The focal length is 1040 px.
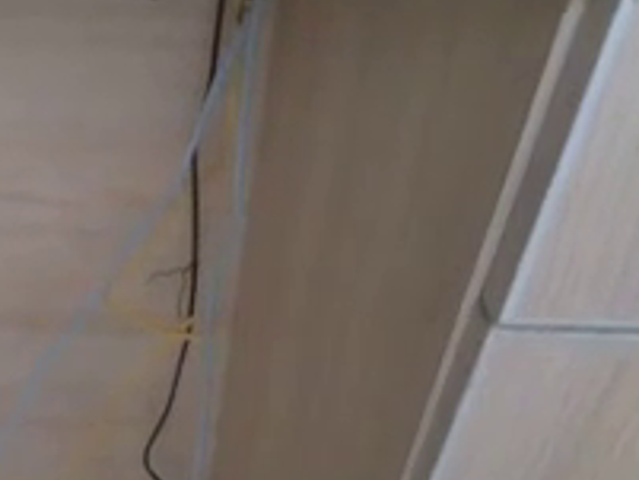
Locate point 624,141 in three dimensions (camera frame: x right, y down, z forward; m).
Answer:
(0.094, -0.030, 0.346)

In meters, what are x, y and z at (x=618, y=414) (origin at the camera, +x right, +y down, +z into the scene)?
(0.117, 0.070, 0.433)

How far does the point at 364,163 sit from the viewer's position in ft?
1.835

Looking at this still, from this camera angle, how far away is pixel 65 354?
1.046 meters

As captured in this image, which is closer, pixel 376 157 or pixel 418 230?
pixel 418 230

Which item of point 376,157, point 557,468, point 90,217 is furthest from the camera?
point 90,217

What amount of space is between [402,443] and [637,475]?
3.91 inches

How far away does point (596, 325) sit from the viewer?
39.9 cm

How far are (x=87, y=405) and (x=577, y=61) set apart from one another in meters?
0.855

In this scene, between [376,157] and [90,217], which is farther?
[90,217]

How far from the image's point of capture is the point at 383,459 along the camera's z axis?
0.505 m

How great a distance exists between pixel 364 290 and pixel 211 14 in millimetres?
369

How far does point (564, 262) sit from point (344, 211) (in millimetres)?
237

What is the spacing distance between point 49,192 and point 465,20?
58.3cm

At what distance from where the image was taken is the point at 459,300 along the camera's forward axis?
0.416 meters

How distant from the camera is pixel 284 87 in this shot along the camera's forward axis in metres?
0.778

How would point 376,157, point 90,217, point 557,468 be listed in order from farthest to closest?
point 90,217
point 376,157
point 557,468

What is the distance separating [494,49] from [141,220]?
1.991 feet

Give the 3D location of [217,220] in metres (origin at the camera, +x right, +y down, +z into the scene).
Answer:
(-0.095, -0.017, 0.942)

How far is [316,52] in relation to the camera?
67.8 centimetres

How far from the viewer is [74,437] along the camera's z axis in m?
1.125

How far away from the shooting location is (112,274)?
986mm
